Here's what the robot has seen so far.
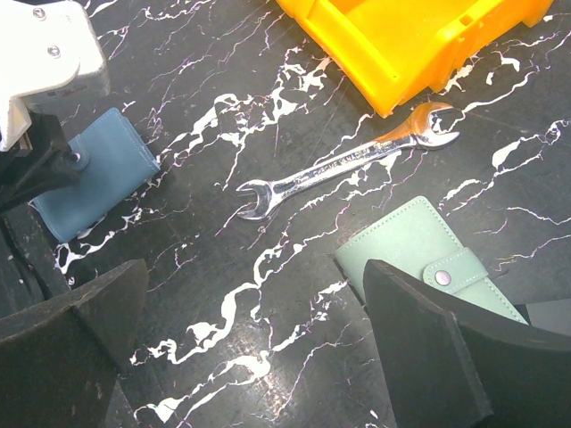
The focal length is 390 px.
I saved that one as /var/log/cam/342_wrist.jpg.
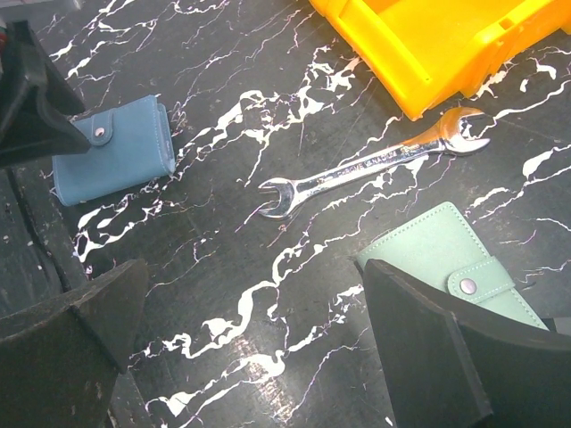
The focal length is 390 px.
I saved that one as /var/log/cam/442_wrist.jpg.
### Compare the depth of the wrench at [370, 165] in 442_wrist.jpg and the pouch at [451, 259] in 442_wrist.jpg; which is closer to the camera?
The pouch.

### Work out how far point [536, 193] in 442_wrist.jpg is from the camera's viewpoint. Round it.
Approx. 11 inches.

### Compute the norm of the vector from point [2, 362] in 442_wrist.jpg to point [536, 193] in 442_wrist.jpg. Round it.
Approx. 12 inches.

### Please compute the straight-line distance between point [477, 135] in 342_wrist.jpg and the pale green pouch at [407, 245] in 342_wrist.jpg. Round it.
Approx. 4 inches.

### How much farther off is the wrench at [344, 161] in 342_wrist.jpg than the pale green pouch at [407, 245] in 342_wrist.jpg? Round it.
Approx. 2 inches.

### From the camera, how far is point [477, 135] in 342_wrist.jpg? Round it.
Approx. 12 inches.

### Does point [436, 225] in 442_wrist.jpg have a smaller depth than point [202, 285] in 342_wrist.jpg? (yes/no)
Yes.

